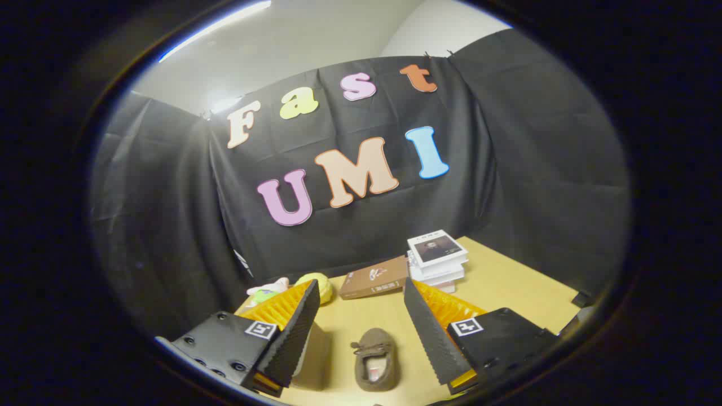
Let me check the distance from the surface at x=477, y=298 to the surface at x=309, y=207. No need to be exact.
Approximately 93 centimeters
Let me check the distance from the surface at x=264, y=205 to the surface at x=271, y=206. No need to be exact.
Approximately 6 centimeters
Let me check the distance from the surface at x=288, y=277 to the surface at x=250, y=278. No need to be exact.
Approximately 28 centimeters
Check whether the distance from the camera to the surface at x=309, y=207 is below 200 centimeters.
Yes
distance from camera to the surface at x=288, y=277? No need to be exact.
Approximately 102 centimeters
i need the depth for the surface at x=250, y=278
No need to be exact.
Approximately 97 centimeters
